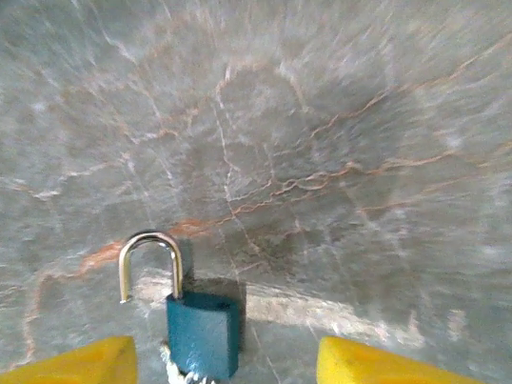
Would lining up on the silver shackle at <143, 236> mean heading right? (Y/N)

N

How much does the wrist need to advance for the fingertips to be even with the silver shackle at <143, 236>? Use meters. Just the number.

0.043

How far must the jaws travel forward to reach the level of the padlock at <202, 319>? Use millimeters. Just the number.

22

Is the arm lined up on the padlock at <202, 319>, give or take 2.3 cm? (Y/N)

Y

